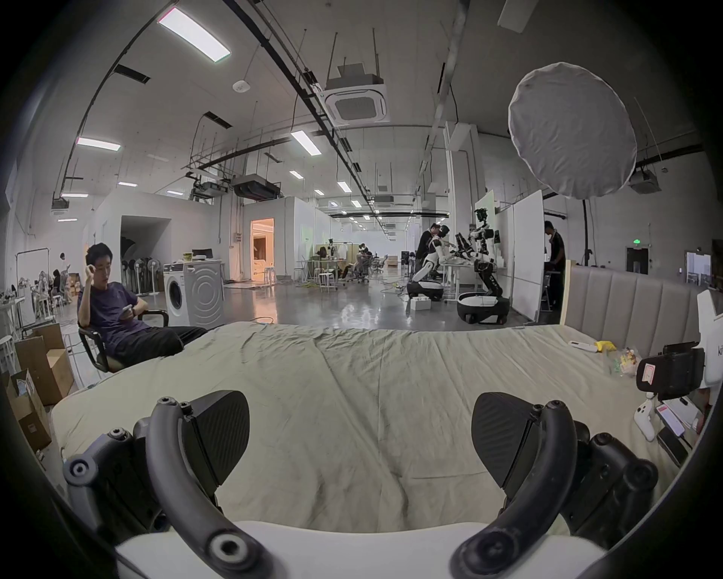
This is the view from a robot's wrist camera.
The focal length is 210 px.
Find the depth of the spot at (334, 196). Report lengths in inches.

306.5 inches.

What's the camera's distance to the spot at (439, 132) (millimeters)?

5178 millimeters.

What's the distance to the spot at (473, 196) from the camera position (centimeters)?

520.8 centimeters.

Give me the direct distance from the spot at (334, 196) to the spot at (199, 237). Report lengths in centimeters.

518.8 centimeters.

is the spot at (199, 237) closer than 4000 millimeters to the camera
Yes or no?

No.

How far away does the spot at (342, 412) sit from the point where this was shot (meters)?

0.448 meters.

